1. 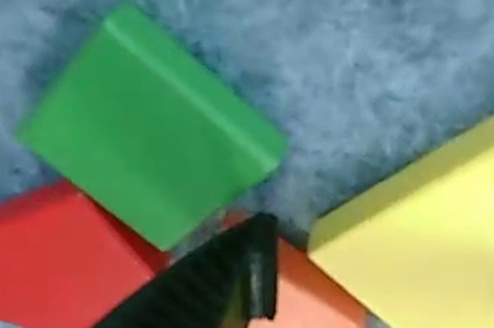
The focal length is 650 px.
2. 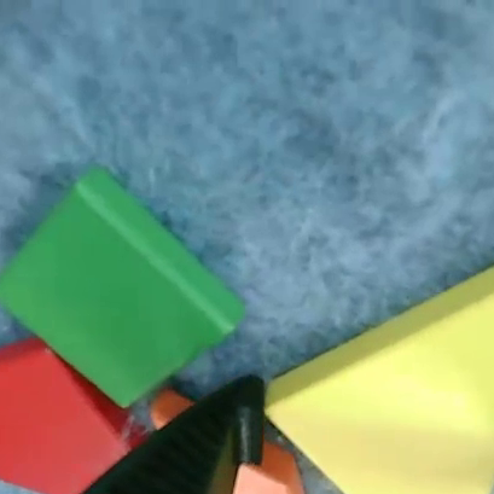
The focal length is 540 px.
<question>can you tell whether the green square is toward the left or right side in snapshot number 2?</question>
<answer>Left.</answer>
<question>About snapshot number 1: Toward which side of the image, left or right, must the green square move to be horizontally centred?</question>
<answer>Right.</answer>
